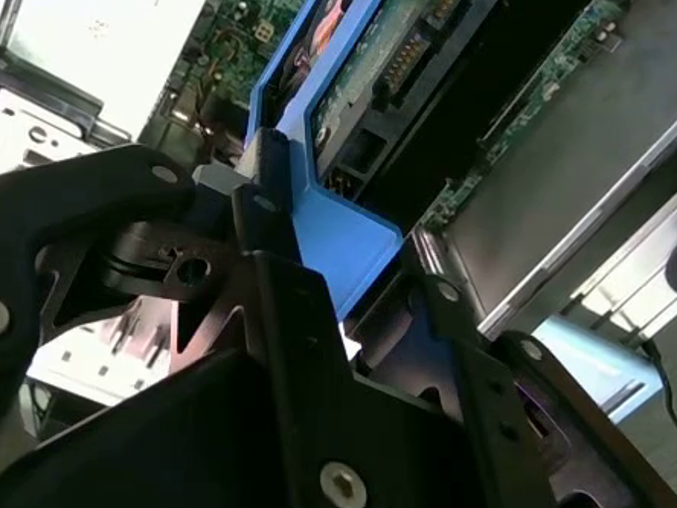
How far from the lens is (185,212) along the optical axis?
108 mm

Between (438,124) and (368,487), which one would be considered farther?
(438,124)

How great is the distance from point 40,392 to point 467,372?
1626 millimetres

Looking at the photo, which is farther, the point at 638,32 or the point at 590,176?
the point at 638,32

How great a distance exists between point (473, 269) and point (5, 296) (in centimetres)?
39.8

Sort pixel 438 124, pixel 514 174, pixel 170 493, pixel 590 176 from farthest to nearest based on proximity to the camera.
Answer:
pixel 514 174, pixel 590 176, pixel 438 124, pixel 170 493

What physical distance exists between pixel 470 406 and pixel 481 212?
0.397 m

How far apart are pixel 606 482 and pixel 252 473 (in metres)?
0.063

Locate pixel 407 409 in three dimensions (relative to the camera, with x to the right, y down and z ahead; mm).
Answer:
(10, 23, 92)

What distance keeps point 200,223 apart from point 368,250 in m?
0.039

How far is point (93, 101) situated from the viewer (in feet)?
0.966

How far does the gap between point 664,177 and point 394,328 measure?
0.258 m

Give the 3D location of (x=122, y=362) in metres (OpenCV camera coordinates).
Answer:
(-0.221, 0.111, 0.603)

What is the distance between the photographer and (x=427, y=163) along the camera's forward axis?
0.134 m

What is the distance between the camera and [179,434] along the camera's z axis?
0.070m

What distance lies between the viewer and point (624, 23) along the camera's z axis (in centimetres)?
42.6

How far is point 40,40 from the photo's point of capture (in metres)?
0.275

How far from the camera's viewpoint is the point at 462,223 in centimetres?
49.9

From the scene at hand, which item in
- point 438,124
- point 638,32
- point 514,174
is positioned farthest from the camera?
point 514,174

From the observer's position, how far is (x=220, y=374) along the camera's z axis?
0.080 meters

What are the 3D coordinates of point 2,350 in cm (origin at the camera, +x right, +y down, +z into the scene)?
(-3.7, 1.1, 6.4)

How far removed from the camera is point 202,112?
41.8 cm

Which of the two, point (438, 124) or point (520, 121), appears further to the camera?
point (520, 121)
